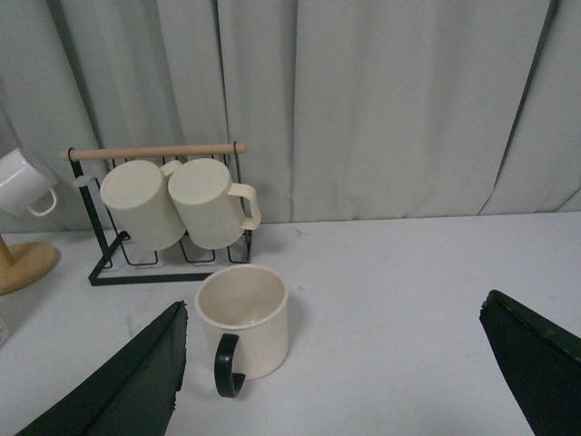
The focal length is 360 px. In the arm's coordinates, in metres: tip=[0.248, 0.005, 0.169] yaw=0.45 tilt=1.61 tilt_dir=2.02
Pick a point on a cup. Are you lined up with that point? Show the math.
Cup: pixel (241, 302)
Going straight down, the gripper lands: below the image
Error right in the image ≈ -0.076 m
Error up in the image ≈ 0.263 m
Image right, in the arm's axes = (cos(yaw), sin(yaw)) = (cos(0.45), sin(0.45)) = (0.900, 0.435)
Image up, in the arm's axes = (-sin(yaw), cos(yaw)) = (-0.435, 0.900)
Move = error right × image right + error up × image up = -0.076 × (0.900, 0.435) + 0.263 × (-0.435, 0.900) = (-0.183, 0.204) m
Goal = tip + move = (0.248, 0.005) + (-0.183, 0.204) = (0.065, 0.209) m
Length of the move = √((-0.183)² + 0.204²) = 0.274 m
Lined up (within 0.02 m)? 0.274 ≥ 0.02, so no
